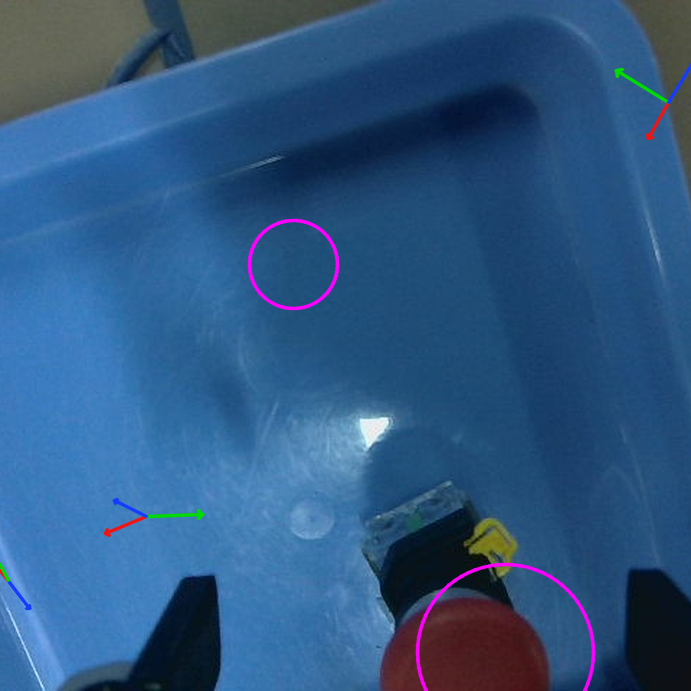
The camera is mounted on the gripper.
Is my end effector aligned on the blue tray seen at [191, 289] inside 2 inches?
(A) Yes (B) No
(B) No
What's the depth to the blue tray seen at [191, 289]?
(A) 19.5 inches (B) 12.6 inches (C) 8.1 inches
(C) 8.1 inches
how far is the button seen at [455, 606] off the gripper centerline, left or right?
right: 0.3 inches
